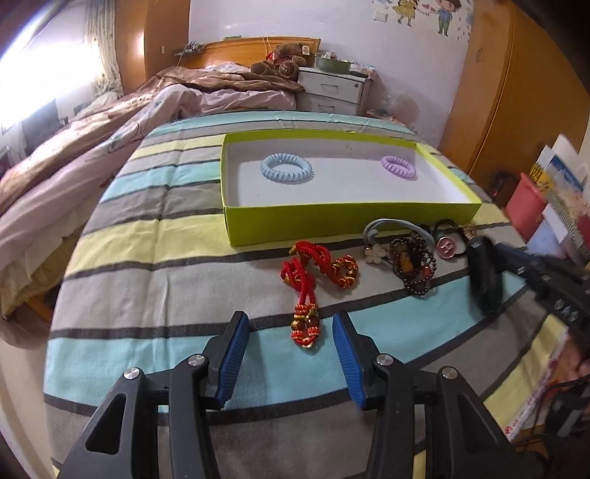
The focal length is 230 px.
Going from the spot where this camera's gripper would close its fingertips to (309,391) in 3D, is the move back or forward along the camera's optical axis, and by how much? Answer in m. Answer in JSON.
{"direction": "back", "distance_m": 0.028}

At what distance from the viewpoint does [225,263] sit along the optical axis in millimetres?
151

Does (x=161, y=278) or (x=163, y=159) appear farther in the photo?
(x=163, y=159)

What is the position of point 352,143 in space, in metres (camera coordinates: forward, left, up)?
(0.270, -0.081, 0.154)

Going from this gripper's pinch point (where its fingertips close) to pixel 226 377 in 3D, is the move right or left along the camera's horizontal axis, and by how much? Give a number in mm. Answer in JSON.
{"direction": "left", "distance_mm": 24}

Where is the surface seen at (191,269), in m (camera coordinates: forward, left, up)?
(0.144, 0.069, -0.008)

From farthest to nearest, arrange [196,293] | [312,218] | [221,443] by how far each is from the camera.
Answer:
[312,218] → [196,293] → [221,443]

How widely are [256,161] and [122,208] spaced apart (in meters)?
0.156

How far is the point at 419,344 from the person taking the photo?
0.122 meters

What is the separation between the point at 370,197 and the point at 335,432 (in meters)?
0.203

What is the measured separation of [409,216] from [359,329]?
111 millimetres

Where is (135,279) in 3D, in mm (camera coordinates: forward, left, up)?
(130, 109, -15)

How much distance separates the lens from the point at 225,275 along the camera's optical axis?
0.144 metres

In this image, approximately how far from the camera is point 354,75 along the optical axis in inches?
37.57

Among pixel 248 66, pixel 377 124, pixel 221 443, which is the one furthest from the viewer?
pixel 248 66

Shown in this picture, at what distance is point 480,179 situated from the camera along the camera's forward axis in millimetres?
721

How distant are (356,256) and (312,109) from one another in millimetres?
1352

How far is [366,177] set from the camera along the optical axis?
0.241m

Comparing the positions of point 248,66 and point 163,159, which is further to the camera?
point 248,66

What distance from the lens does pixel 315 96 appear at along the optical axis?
1.098 meters

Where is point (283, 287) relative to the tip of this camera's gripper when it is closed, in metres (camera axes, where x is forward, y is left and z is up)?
(0.013, 0.005, 0.016)

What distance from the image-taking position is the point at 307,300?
0.136m

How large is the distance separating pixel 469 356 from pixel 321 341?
0.114m

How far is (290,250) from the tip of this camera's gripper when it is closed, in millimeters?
45

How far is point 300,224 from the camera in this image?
15.7 cm

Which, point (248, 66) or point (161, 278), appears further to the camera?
point (248, 66)

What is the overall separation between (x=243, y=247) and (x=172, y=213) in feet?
0.251
